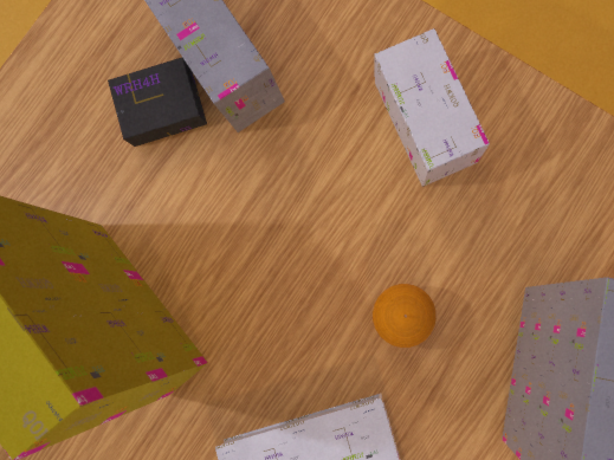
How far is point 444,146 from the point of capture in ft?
1.759

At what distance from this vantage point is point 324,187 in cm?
62.2

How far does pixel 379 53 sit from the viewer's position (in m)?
0.555

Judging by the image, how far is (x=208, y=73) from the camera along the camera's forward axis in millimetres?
555

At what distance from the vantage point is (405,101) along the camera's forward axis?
546 millimetres

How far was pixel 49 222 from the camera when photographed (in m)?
0.527

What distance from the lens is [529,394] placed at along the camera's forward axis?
49.7 cm

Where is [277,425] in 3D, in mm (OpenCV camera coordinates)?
(-29, 198, 596)

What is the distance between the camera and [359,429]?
1.817ft

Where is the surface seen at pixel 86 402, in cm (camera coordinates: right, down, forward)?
(-13.2, 10.5, 36.7)

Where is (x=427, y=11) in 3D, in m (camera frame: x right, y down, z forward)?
(0.134, -0.241, 0.633)

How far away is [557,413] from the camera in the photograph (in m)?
0.415
